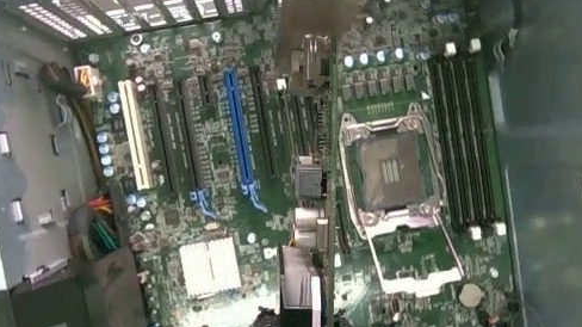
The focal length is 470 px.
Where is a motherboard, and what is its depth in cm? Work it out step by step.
Pixel: (204, 131)
Endpoints: (117, 215), (492, 132)
Size in pixels = sqrt((492 - 117)^2 + (215 - 132)^2) = 384 px
Physical size: about 31.2 cm
Distance = focal length * physical size / size in pixels = 470 * 31.2 / 384 = 38.2 cm
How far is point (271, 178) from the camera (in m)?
0.382
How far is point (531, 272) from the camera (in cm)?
36.9
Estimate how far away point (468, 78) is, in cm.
38.0
